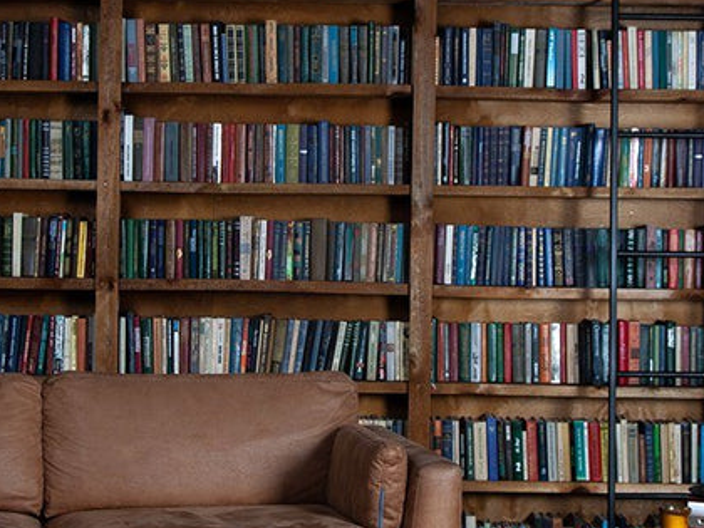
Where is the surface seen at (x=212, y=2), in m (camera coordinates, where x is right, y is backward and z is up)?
(-0.53, -5.54, 0.99)

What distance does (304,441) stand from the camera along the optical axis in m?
4.56

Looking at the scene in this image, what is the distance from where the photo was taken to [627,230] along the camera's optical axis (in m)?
5.33

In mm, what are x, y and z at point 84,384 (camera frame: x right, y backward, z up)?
(-829, -4542, -374)

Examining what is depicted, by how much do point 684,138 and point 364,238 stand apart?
1.20m

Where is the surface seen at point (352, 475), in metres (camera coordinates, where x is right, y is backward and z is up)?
(0.00, -4.22, -0.60)

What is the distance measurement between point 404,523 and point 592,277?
1.66 metres

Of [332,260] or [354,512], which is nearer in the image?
[354,512]

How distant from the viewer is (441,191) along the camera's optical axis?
17.5 feet

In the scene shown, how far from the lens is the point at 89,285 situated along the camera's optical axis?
5.22 meters

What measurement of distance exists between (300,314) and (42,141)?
45.7 inches

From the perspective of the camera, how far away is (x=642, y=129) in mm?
5231

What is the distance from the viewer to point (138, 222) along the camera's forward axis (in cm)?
524

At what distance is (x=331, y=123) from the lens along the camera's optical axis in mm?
5500

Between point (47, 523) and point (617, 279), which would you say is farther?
point (617, 279)

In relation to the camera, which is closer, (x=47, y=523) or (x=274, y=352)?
(x=47, y=523)

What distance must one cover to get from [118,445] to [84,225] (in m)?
1.08

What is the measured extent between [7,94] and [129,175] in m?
0.64

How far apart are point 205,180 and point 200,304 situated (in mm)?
517

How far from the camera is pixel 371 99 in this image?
5577mm

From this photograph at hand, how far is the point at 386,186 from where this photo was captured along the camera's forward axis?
527 cm
